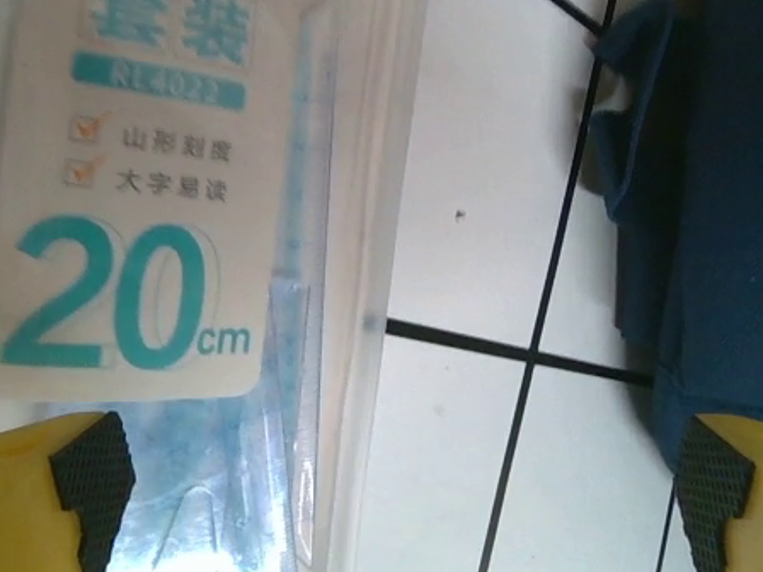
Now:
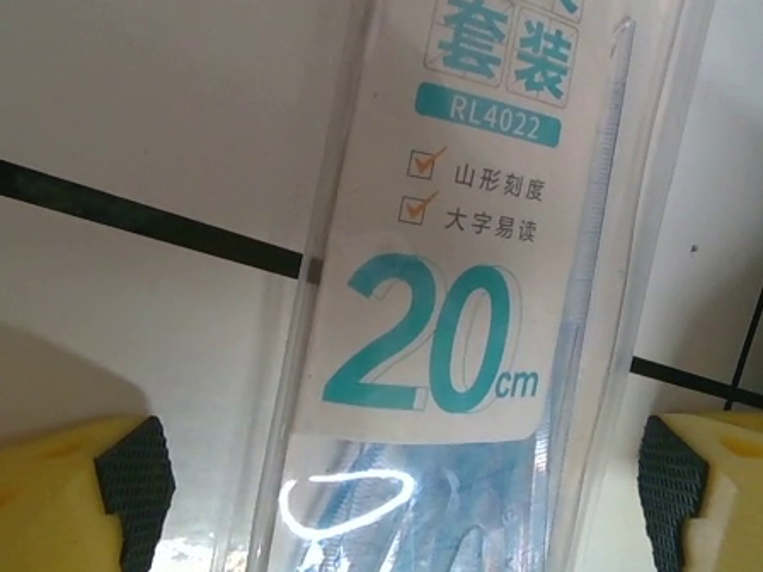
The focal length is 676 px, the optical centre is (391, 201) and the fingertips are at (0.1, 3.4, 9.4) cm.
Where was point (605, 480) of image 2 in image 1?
[374, 442]
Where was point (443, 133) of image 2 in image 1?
[106, 98]
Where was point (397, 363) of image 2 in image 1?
[77, 322]
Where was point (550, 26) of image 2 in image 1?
out of view
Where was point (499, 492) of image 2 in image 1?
[225, 451]
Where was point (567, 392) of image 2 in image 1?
[307, 352]
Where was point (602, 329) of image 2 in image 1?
[344, 291]
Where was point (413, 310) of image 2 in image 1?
[88, 270]
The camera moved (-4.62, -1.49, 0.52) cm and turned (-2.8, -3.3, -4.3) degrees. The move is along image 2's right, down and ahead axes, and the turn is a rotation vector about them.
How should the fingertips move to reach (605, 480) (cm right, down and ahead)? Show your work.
Same point in image 1: (374, 442)
Lens distortion: small
Corrected for the turn = (374, 442) rotated by (2.8, 3.3, 4.3) degrees = (396, 405)
Parallax in x = 396 - 605 = -209 px
Pixels from centre = 396 - 391 = 5 px
Depth = (focal length * move right - pixels from centre * move ahead) / parallax = (676 * (-4.62) - 5 * 0.52) / (-209) = (-3123.12 - 2.6) / (-209) = -3125.72 / (-209) = 15.0 cm
Right of the camera = (x - centre x) * depth / focal length = (605 - 391) * 15.0 / 676 = 4.7 cm
Down from the camera = (y - centre y) * depth / focal length = (480 - 201) * 15.0 / 676 = 6.2 cm
From the fingertips = (right, down, depth) - fingertips = (4.7, 6.2, 15.0) - (0.1, 3.4, 9.4) = (4.6, 2.8, 5.6) cm
Between the fingers? no
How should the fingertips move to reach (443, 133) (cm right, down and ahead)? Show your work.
Same point in image 1: (106, 98)
Lens distortion: small
Corrected for the turn = (106, 98) rotated by (2.8, 3.3, 4.3) degrees = (158, 47)
Parallax in x = 158 - 443 = -285 px
Pixels from centre = 158 - 391 = -233 px
Depth = (focal length * move right - pixels from centre * move ahead) / parallax = (676 * (-4.62) - (-233) * 0.52) / (-285) = (-3123.12 - (-121.16)) / (-285) = -3001.96 / (-285) = 10.5 cm
Right of the camera = (x - centre x) * depth / focal length = (443 - 391) * 10.5 / 676 = 0.8 cm
Down from the camera = (y - centre y) * depth / focal length = (133 - 201) * 10.5 / 676 = -1.1 cm
From the fingertips = (right, down, depth) - fingertips = (0.8, -1.1, 10.5) - (0.1, 3.4, 9.4) = (0.7, -4.5, 1.1) cm
Between the fingers? no
